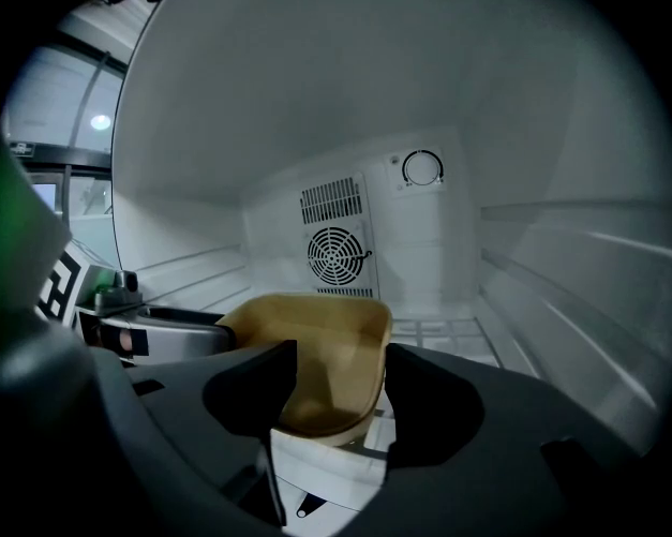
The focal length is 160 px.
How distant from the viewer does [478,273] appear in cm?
14.1

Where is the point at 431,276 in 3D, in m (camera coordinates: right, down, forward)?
(0.116, 0.009, 0.181)

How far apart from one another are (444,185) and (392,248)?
0.093m

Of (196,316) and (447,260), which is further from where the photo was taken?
(447,260)

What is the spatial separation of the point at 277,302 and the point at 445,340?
17.8cm

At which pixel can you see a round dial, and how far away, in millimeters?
[421,166], 151 millimeters

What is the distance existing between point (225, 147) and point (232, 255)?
176 mm

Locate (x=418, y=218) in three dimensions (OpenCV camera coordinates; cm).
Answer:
(9.4, -5.8, 17.0)

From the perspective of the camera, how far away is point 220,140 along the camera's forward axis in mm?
113

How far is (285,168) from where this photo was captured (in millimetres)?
208

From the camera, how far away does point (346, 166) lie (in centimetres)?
18.4

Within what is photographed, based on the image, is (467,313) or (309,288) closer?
(467,313)

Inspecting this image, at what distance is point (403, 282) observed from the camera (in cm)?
19.7

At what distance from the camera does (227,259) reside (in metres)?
0.246

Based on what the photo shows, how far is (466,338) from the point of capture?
5.30 inches

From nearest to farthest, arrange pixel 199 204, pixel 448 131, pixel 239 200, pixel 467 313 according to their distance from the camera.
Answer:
pixel 448 131
pixel 467 313
pixel 199 204
pixel 239 200

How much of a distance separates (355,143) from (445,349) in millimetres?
246

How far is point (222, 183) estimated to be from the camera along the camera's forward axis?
0.659 ft

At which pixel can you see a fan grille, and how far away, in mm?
[338,252], 206 mm
